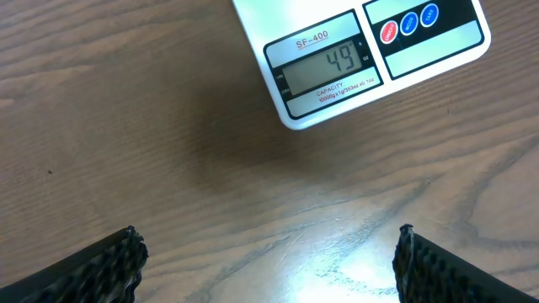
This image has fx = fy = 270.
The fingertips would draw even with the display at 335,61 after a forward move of 12 cm.
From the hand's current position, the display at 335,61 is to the right.
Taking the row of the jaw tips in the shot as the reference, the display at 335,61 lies above it.
